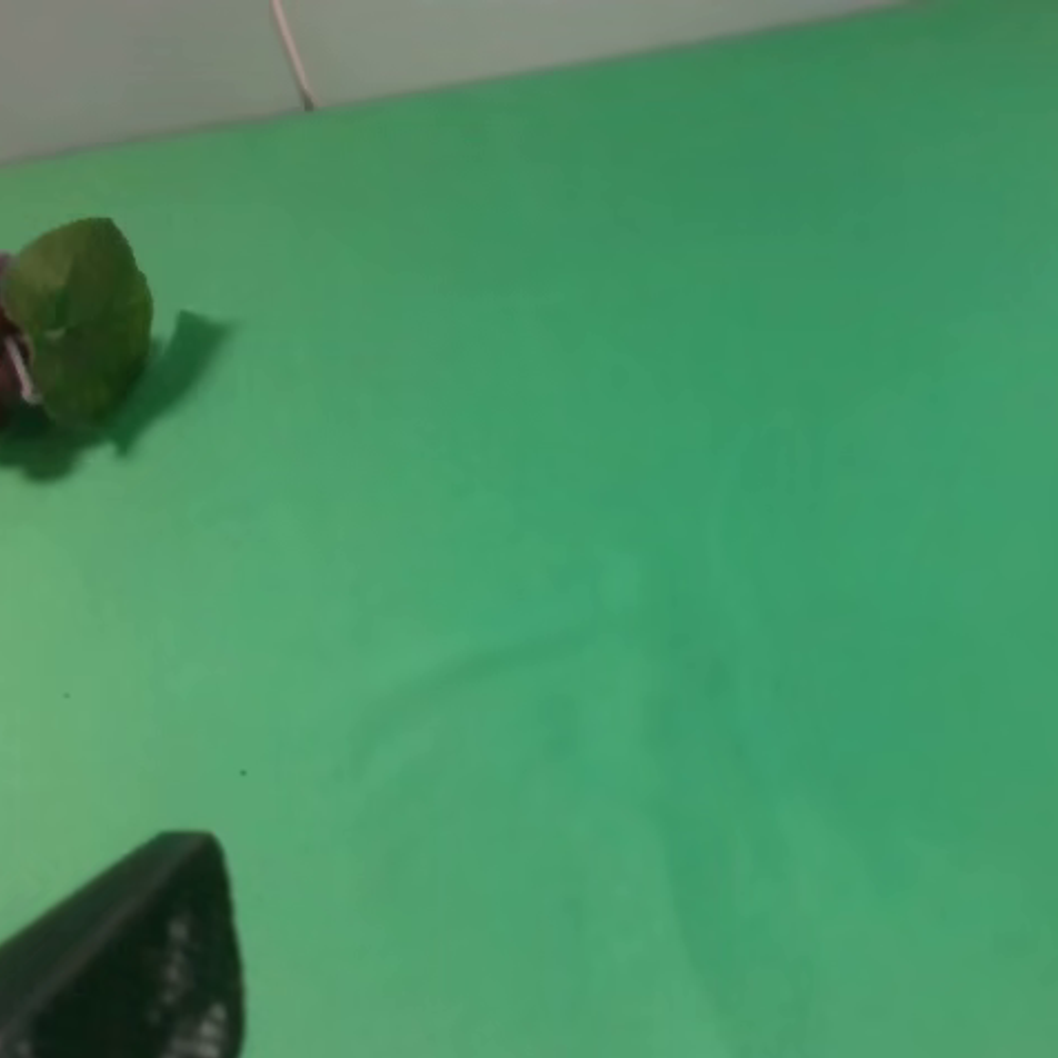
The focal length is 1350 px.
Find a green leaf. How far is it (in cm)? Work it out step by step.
Pixel: (81, 314)
Endpoints: (58, 228), (106, 416)
Span in the image = sqrt((106 - 58)^2 + (416 - 228)^2) = 194 px
Actual span: about 6.9 cm
Distance = focal length * actual span / span in the image = 1350 * 6.9 / 194 = 48.0 cm
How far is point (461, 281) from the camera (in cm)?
56.3
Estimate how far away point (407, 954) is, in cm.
38.0
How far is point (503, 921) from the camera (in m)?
0.384
